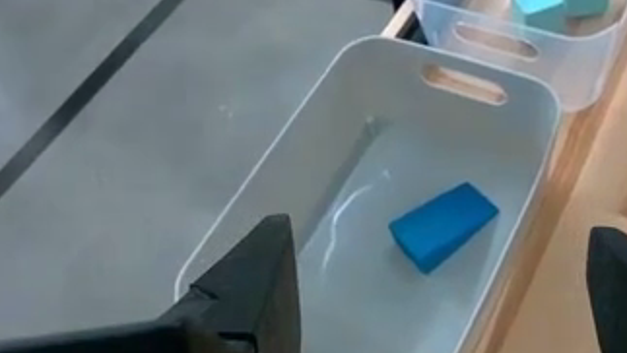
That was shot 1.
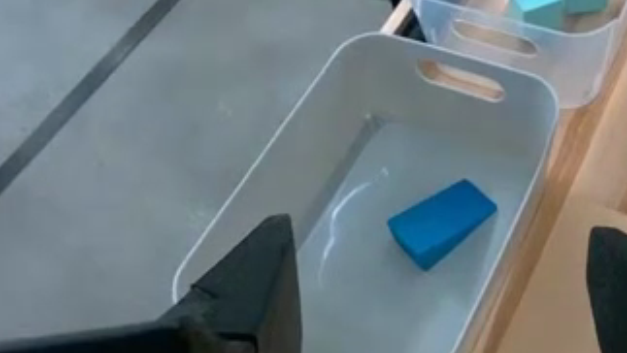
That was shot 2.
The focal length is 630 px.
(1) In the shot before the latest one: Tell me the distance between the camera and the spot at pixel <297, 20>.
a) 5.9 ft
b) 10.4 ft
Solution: a
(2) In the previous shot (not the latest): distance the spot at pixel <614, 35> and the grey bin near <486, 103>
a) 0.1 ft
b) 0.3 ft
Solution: b
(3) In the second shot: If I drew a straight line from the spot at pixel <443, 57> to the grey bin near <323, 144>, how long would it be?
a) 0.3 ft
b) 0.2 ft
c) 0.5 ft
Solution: a
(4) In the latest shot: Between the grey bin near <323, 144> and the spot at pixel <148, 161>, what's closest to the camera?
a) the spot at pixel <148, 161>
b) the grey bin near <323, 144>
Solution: b
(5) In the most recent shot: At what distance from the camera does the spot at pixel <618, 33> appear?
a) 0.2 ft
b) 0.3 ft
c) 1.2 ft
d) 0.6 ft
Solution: c
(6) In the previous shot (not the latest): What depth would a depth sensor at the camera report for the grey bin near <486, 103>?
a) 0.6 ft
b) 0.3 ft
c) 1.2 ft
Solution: c
